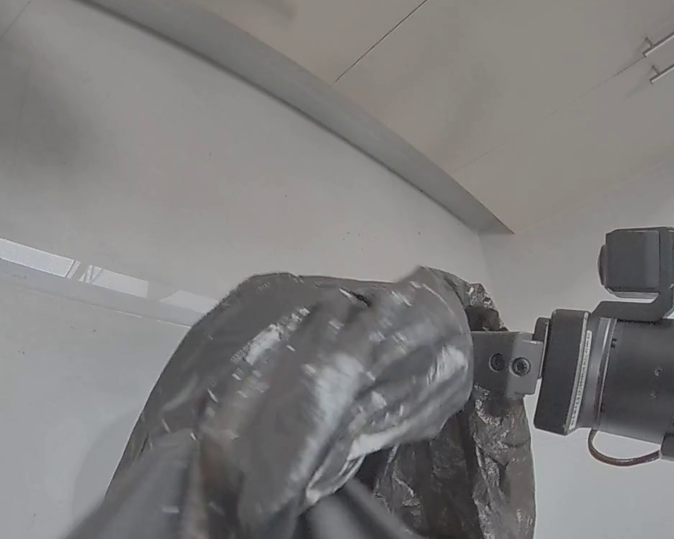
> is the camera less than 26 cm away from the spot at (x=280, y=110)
Nope
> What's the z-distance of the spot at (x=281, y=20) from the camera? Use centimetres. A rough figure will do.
Close to 47 cm.
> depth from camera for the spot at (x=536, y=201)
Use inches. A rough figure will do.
Around 39 in.
